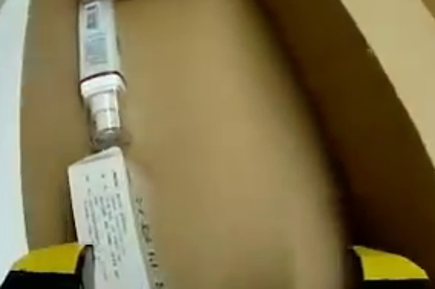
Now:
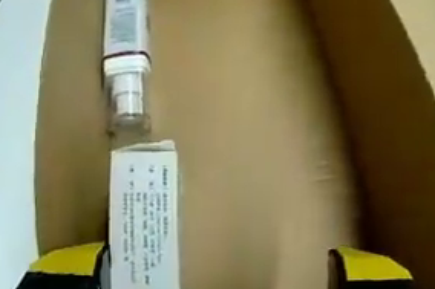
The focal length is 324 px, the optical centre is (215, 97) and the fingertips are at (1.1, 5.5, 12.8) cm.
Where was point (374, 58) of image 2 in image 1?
[330, 47]
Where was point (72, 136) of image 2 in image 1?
[57, 156]
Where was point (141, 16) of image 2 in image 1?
[111, 39]
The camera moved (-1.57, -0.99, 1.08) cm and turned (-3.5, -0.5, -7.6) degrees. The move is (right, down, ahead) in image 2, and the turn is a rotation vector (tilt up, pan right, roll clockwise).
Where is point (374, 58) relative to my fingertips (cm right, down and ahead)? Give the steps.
In image 1: (330, 47)
Lens distortion: too large to triangulate
Estimated depth ≈ 15.2 cm
Right of the camera ≈ 8.2 cm
Down from the camera ≈ -2.0 cm
From the fingertips = (right, down, depth) − fingertips = (8.2, -2.0, 15.2) − (1.1, 5.5, 12.8) = (7.1, -7.5, 2.4) cm
Would the fingertips close on that exact spot? no
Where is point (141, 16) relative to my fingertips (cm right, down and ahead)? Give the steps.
In image 1: (111, 39)
Lens distortion: too large to triangulate
Estimated depth ≈ 20.3 cm
Right of the camera ≈ -4.8 cm
Down from the camera ≈ -5.4 cm
From the fingertips = (right, down, depth) − fingertips = (-4.8, -5.4, 20.3) − (1.1, 5.5, 12.8) = (-5.9, -10.9, 7.5) cm
Would the fingertips close on that exact spot? no
